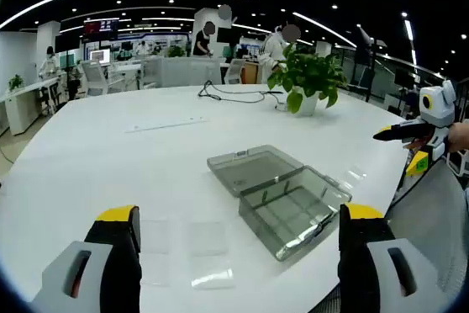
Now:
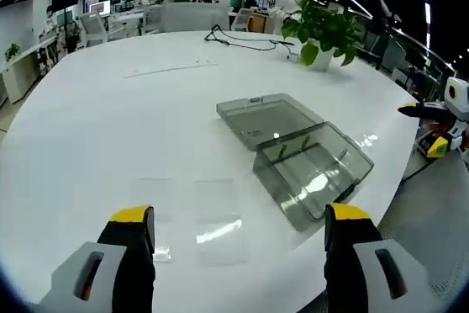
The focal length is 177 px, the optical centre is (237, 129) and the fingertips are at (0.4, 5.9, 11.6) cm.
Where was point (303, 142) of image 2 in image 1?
[284, 186]
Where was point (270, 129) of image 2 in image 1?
[254, 179]
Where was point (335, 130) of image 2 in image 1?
[314, 172]
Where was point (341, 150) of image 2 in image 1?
[322, 189]
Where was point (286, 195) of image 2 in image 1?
[267, 233]
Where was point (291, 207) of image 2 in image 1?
[272, 242]
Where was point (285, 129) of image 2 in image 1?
[267, 177]
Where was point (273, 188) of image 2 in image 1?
[257, 228]
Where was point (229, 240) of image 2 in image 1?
[217, 270]
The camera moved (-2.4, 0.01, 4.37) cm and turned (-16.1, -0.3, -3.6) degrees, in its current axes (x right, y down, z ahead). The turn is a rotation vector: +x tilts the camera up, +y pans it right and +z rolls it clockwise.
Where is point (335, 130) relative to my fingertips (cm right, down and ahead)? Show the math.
In image 1: (314, 172)
Lens distortion: too large to triangulate
Depth ≈ 26.7 cm
Right of the camera ≈ 16.5 cm
Down from the camera ≈ 0.2 cm
From the fingertips = (right, down, depth) − fingertips = (16.5, 0.2, 26.7) − (0.4, 5.9, 11.6) = (16.1, -5.7, 15.1) cm
Between the fingers? no
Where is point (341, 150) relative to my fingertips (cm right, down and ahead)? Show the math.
In image 1: (322, 189)
Lens distortion: too large to triangulate
Depth ≈ 26.1 cm
Right of the camera ≈ 17.5 cm
Down from the camera ≈ 3.5 cm
From the fingertips = (right, down, depth) − fingertips = (17.5, 3.5, 26.1) − (0.4, 5.9, 11.6) = (17.1, -2.4, 14.5) cm
Between the fingers? no
